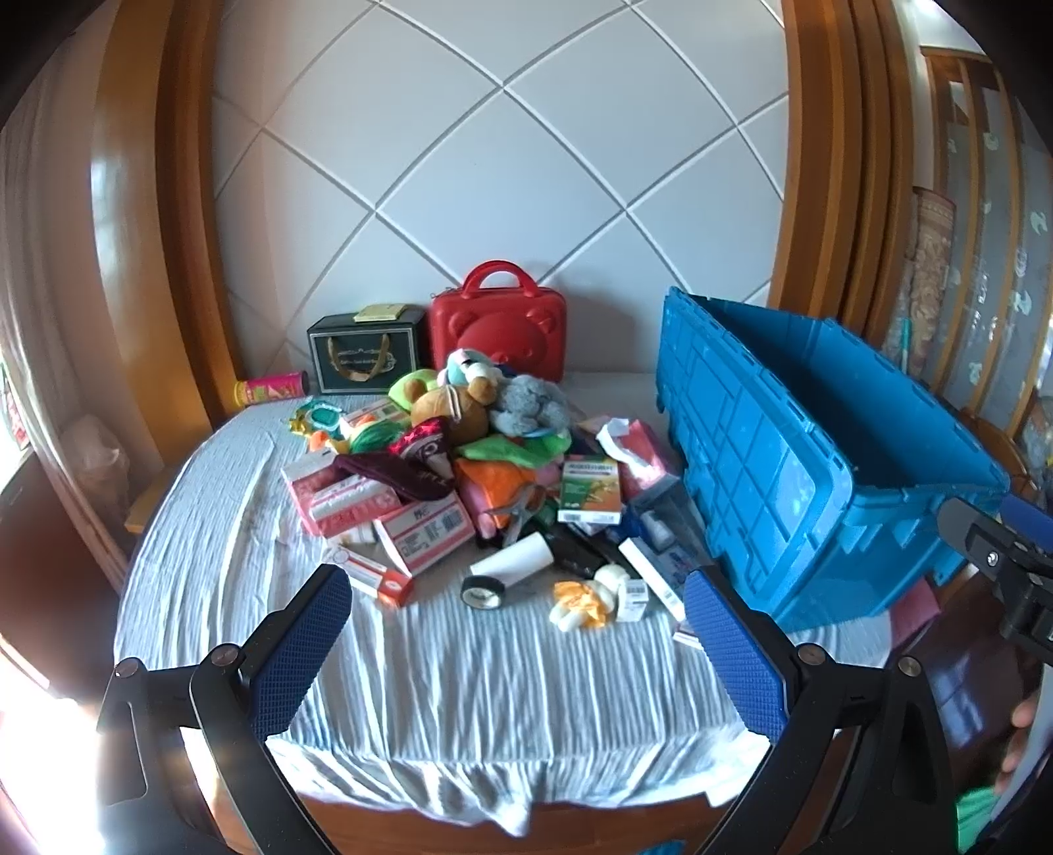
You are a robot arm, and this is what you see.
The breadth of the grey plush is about 11.7 centimetres.
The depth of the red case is 82.6 centimetres.
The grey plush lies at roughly 59.4 centimetres from the camera.
